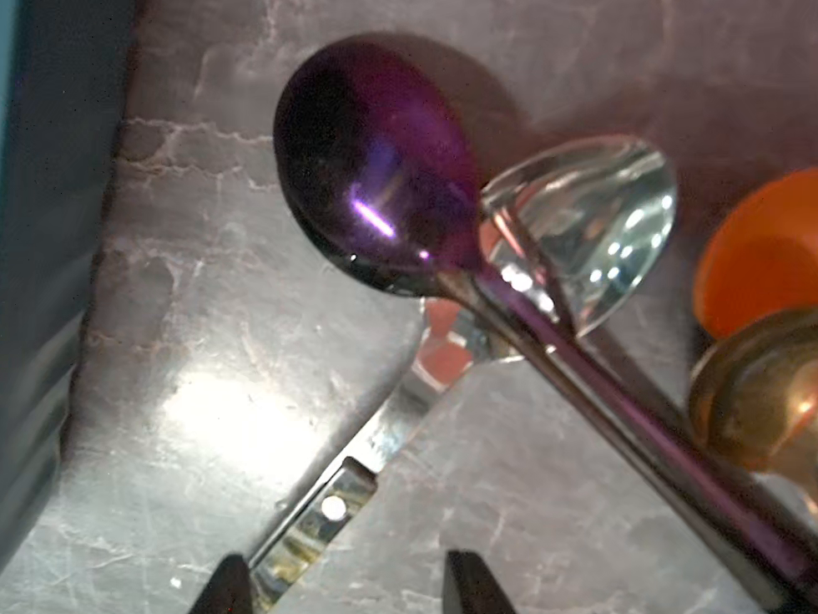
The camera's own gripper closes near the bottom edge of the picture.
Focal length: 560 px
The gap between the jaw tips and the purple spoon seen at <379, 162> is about 78 mm.
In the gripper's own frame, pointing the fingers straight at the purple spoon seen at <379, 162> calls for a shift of 6 mm to the right and 53 mm up.
